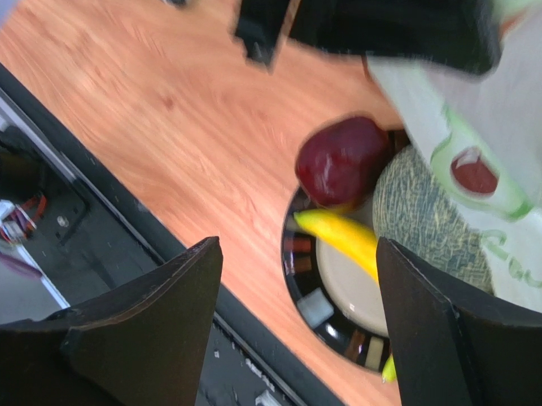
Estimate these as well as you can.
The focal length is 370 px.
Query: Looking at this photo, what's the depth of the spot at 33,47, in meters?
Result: 0.557 meters.
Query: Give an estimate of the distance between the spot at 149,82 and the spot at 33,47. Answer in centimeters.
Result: 22.3 centimeters.
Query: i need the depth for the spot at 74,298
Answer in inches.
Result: 18.4 inches.
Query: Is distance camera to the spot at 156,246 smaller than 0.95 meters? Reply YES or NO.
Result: YES.
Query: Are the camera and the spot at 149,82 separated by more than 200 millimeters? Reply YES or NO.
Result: YES.
